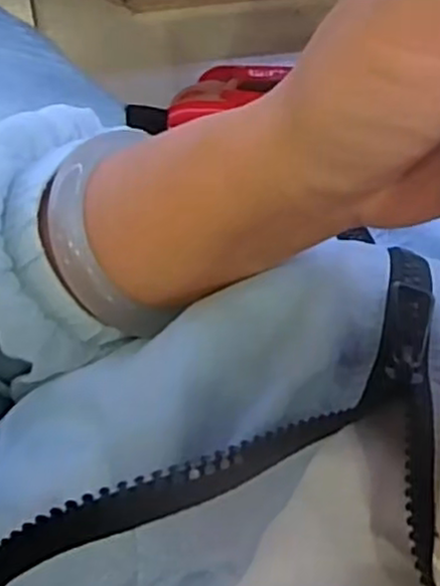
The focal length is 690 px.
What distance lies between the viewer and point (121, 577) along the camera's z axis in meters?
0.143

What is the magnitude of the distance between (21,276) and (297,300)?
0.278 ft

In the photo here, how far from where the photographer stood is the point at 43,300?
22.2 cm

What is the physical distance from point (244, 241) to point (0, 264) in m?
0.078

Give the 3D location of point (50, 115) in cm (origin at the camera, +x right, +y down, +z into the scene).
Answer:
(-6.3, -6.7, 25.9)

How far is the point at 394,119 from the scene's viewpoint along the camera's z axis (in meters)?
0.136

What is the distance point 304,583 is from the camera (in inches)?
7.07

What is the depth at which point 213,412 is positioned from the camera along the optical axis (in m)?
0.187

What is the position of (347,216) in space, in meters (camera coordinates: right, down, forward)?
(0.033, -0.020, 0.176)

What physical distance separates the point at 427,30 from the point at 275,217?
0.066m

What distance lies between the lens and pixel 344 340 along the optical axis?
0.683 ft

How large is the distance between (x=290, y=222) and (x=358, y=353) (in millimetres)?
53

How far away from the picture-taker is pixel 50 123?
10.06 inches

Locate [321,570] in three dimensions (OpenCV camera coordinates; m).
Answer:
(0.026, 0.067, 0.183)

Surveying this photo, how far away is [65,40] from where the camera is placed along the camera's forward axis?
1036 millimetres

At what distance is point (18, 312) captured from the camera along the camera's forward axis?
22.1cm
